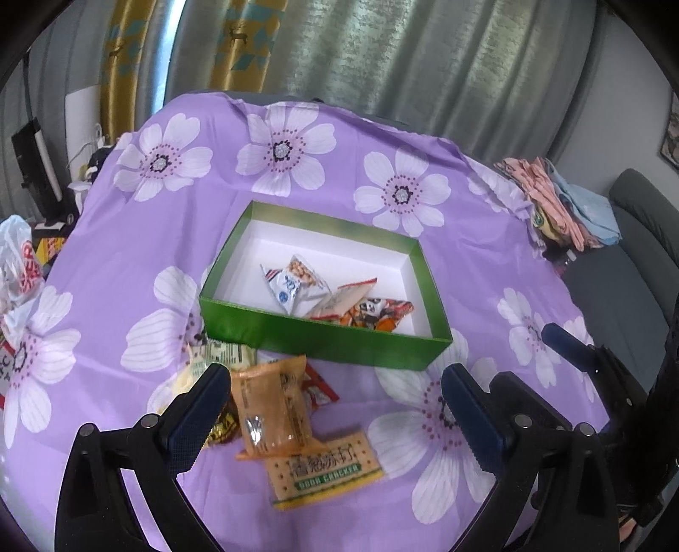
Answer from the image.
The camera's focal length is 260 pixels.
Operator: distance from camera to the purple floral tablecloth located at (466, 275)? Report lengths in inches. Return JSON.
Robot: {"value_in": 19}
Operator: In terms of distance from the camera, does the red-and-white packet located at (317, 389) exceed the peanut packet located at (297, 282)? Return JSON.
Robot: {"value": false}
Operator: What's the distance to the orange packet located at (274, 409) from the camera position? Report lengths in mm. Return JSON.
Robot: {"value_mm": 190}
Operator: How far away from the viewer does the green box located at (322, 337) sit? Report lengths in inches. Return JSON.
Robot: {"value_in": 10}
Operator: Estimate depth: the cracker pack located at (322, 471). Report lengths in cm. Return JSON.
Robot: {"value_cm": 19}
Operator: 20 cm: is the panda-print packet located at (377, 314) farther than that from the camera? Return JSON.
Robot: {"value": true}
